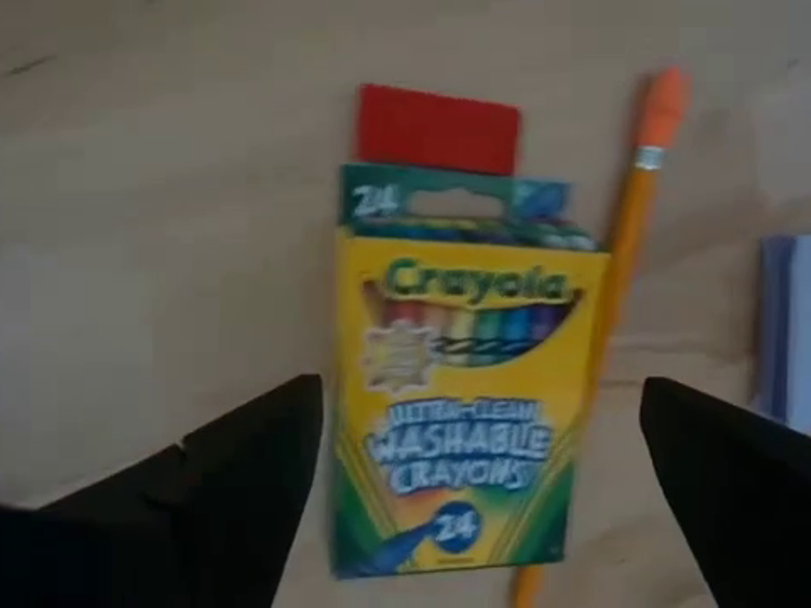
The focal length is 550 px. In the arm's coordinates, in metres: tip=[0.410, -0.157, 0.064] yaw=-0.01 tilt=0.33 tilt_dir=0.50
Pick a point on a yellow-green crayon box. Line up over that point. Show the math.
Yellow-green crayon box: at (463, 309)
Where the gripper would land: (436, 354)
Offset right in the image: about 0.007 m
Offset up in the image: about 0.012 m
Image right, in the arm's axes = (cos(yaw), sin(yaw)) = (cos(-0.01), sin(-0.01)) = (1.000, -0.010)
Image up, in the arm's axes = (-sin(yaw), cos(yaw)) = (0.010, 1.000)
Move = offset right * image right + offset up * image up = 0.007 * (1.000, -0.010) + 0.012 * (0.010, 1.000) = (0.007, 0.012) m
New position = tip + move = (0.410, -0.157) + (0.007, 0.012) = (0.417, -0.145) m
Length of the move = sqrt(0.007^2 + 0.012^2) = 0.014 m
Lined up to begin with (within 0.02 m)? 0.014 < 0.02, so yes
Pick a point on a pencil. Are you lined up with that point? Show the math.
Pencil: at (669, 90)
Where the gripper would land: (436, 354)
Offset right in the image: about 0.080 m
Offset up in the image: about 0.074 m
Image right, in the arm's axes = (cos(yaw), sin(yaw)) = (cos(-0.01), sin(-0.01)) = (1.000, -0.010)
Image up, in the arm's axes = (-sin(yaw), cos(yaw)) = (0.010, 1.000)
Move = offset right * image right + offset up * image up = 0.080 * (1.000, -0.010) + 0.074 * (0.010, 1.000) = (0.081, 0.073) m
New position = tip + move = (0.410, -0.157) + (0.081, 0.073) = (0.491, -0.084) m
Length of the move = sqrt(0.081^2 + 0.073^2) = 0.109 m
Lined up (within 0.02 m)? 0.109 >= 0.02, so no
